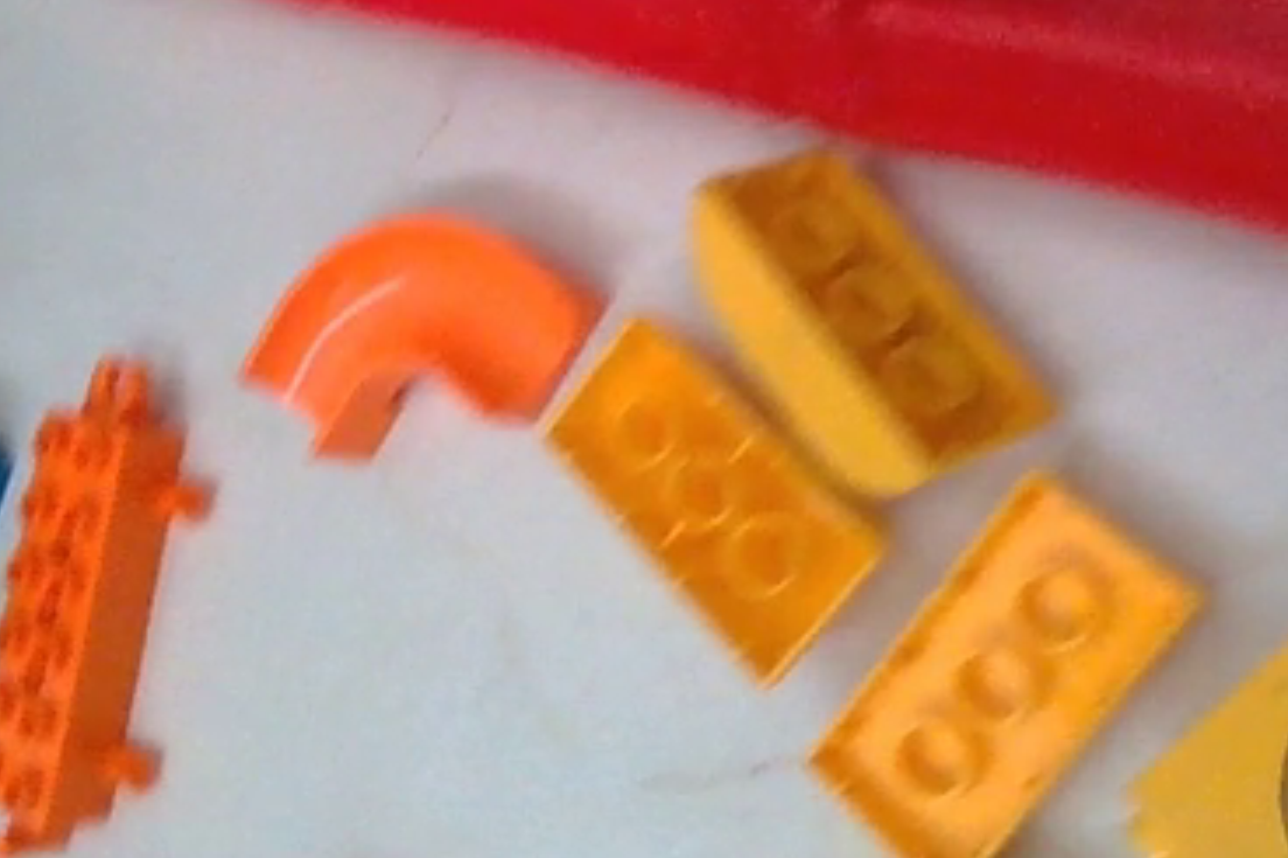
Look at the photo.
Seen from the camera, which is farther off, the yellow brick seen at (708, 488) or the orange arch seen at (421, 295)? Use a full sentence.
When the yellow brick seen at (708, 488) and the orange arch seen at (421, 295) are compared by camera distance, the farther is the orange arch.
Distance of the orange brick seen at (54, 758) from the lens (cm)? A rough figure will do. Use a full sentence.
The z-distance from the camera to the orange brick seen at (54, 758) is 32 cm.
